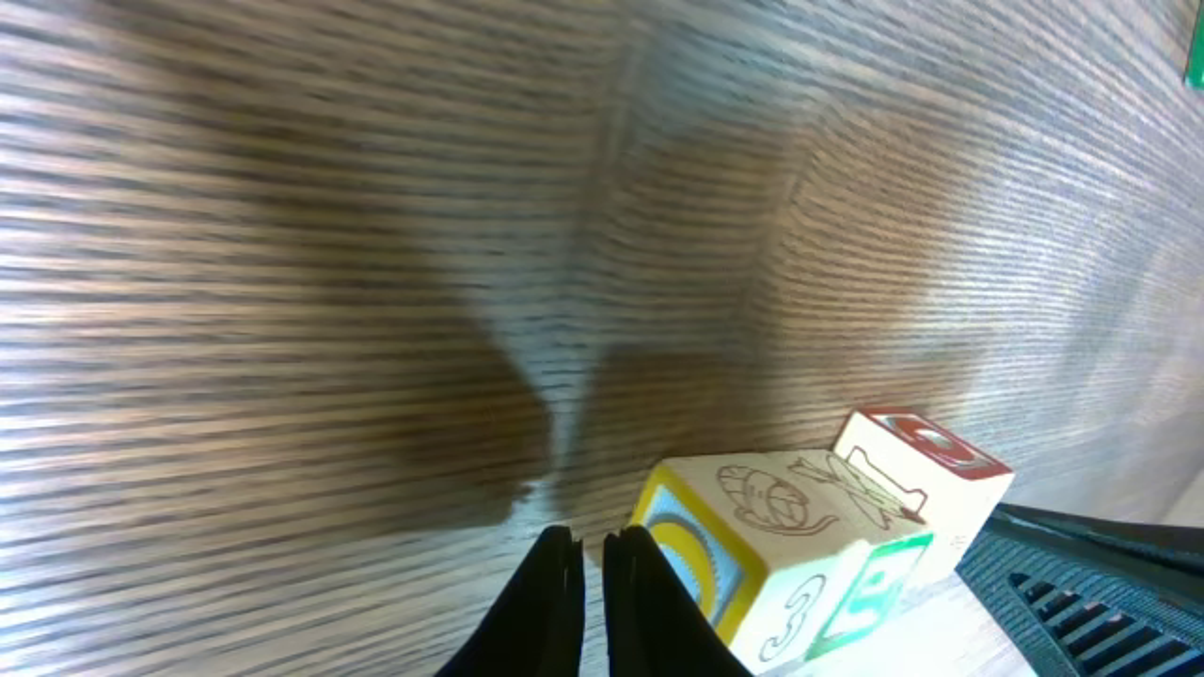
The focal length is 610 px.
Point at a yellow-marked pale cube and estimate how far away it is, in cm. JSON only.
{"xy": [792, 561], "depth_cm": 9.9}
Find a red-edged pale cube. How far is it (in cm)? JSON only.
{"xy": [947, 480], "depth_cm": 13.0}
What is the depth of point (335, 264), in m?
0.07
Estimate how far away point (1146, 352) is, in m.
0.28
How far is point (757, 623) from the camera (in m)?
0.10
